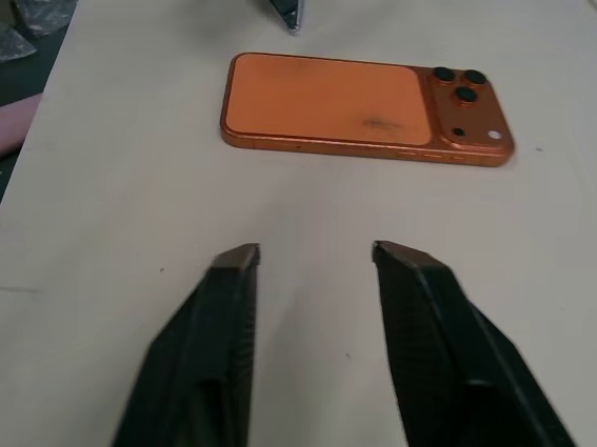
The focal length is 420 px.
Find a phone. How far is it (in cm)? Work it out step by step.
Location: (344, 89)
Edges: (225, 98), (504, 119)
Apparent span = √((504 − 225)² + (119 − 98)²) = 280 px
Actual span ≈ 15.0 cm
Distance = focal length × actual span ÷ apparent span = 420 × 15.0 ÷ 280 = 22.5 cm
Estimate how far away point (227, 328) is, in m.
0.064
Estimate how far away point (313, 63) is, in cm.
23.1
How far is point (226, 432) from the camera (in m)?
0.063
